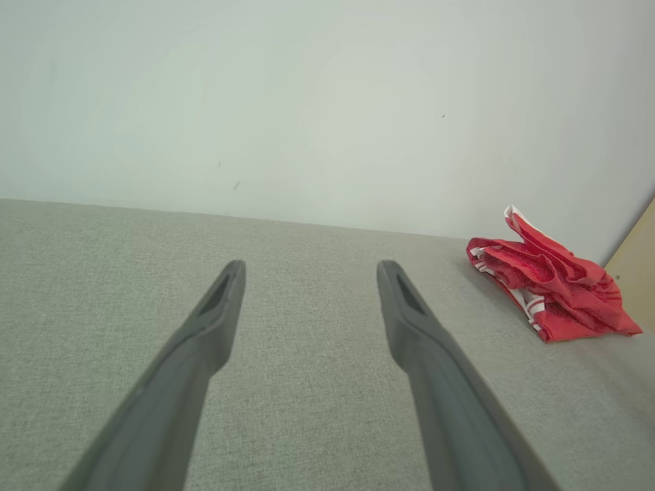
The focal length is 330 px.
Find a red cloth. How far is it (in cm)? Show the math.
Pixel: (561, 287)
Endpoints: (526, 313), (584, 259)
Size in the image = √((584 − 526)² + (313 − 259)²) = 79 px
Physical size ≈ 8.6 cm
Depth = focal length × physical size ÷ size in the image = 330 × 8.6 ÷ 79 = 35.9 cm
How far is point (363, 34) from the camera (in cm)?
49.7
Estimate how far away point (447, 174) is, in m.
0.684
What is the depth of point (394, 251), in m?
0.472
